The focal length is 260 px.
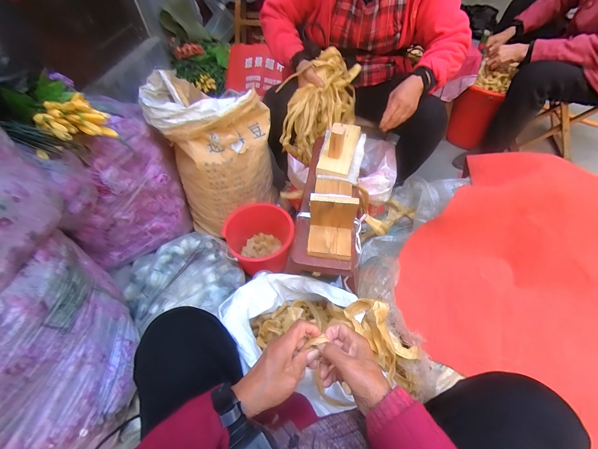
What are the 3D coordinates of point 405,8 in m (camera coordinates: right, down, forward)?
(0.305, -0.622, 0.752)

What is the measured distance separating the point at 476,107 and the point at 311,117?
32.86 inches

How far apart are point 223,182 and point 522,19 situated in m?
1.41

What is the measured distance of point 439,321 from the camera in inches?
28.10

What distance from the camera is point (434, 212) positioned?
0.90 metres

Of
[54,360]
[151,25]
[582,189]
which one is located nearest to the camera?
[54,360]

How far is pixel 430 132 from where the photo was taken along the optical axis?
83.4cm

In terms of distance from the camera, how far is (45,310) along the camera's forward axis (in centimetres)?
41.3

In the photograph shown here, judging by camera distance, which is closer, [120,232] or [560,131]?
[120,232]

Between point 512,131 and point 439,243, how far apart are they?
2.136 ft

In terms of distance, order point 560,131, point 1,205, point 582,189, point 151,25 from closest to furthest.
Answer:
point 1,205, point 582,189, point 560,131, point 151,25

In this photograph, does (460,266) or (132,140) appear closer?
(132,140)

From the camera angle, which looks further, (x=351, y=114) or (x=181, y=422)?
(x=351, y=114)

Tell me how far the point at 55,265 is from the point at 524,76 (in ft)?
4.71

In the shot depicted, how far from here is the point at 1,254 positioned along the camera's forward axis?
1.171 ft

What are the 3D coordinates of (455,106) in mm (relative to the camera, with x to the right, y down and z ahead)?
(745, -557, 1238)

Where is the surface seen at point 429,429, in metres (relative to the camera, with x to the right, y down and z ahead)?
(0.147, 0.232, 0.295)

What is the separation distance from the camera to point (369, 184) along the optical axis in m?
0.82

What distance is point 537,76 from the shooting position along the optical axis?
2.999ft

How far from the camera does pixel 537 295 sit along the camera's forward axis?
2.721 ft

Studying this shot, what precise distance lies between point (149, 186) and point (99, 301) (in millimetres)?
328

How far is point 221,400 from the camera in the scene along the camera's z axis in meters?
0.29

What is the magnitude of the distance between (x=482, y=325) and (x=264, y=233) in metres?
0.74
